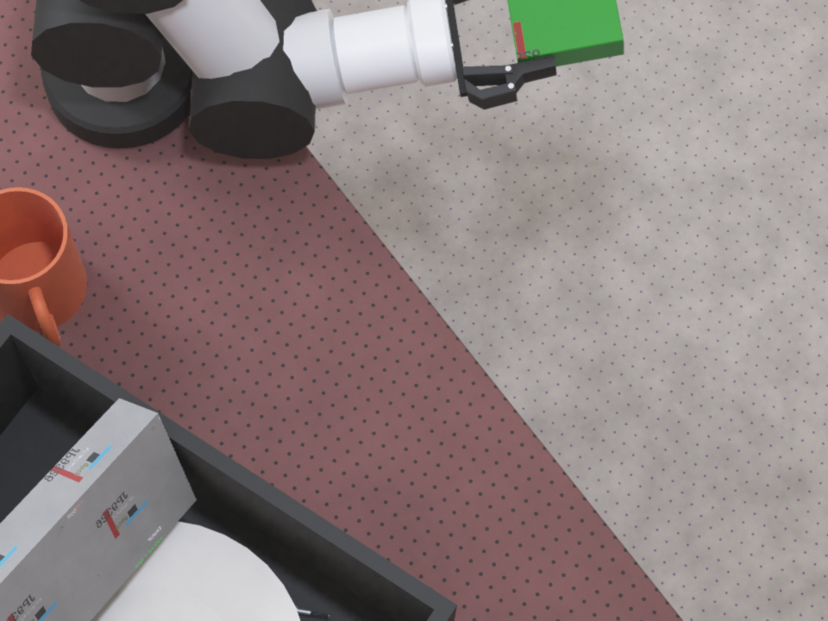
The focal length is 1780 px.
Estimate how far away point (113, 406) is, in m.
1.293
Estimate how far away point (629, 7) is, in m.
2.417
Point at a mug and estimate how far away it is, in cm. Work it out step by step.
Location: (30, 254)
Endpoints: (43, 193), (43, 334)
Span in pixels = 334 - 193 = 141 px
True span ~ 11.1 cm
Depth = focal length * true span / span in pixels = 1780 * 11.1 / 141 = 140.1 cm
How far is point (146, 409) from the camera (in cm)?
128.4
